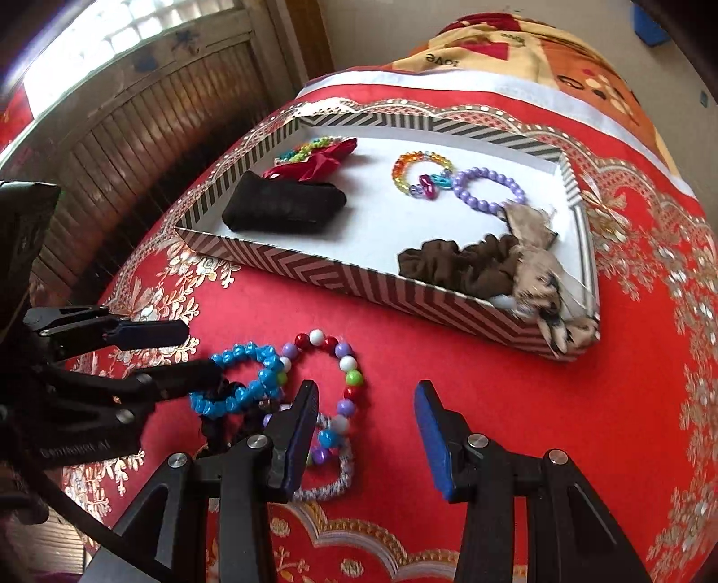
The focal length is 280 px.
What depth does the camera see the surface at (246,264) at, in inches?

7.9 inches.

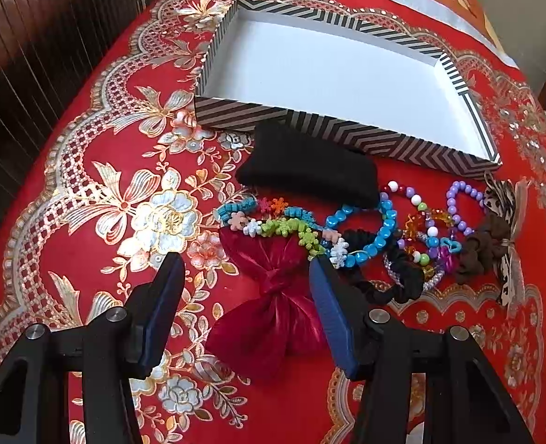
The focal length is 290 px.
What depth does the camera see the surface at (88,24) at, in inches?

13.2 inches.

